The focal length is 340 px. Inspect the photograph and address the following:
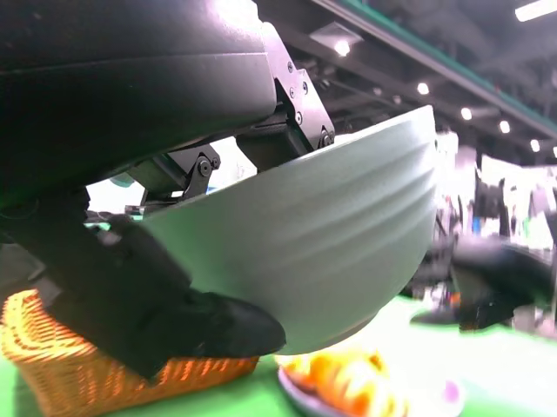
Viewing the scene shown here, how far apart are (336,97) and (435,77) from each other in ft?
4.638

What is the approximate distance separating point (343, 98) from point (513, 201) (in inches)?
113.57

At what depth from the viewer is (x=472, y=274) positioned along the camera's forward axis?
28.6cm

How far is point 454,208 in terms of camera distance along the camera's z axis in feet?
9.075

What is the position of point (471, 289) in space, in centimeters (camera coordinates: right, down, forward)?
(16.0, 6.9, 28.8)

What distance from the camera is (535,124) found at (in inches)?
208.71

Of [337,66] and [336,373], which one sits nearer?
[336,373]

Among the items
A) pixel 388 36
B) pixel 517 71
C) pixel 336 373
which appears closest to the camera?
pixel 336 373

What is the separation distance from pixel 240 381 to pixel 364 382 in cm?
14.5

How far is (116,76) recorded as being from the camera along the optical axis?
6.7cm

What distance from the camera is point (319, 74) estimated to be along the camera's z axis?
4.669m

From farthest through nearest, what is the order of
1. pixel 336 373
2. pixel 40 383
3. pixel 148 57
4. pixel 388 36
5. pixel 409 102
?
pixel 409 102 → pixel 388 36 → pixel 336 373 → pixel 40 383 → pixel 148 57

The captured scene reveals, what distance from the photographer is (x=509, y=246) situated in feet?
0.926

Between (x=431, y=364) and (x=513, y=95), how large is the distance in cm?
565.6

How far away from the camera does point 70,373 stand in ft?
0.913

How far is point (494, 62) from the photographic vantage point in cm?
419.4

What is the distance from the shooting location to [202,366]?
36.3cm

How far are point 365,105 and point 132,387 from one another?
548.4 cm

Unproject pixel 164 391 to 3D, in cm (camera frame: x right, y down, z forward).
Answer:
(-12.3, 18.7, 34.6)

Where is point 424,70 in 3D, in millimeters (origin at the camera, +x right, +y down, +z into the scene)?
(1801, -1786, 4351)

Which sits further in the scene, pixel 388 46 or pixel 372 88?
pixel 372 88

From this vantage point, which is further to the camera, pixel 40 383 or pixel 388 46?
pixel 388 46

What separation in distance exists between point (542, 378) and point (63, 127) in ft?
1.961
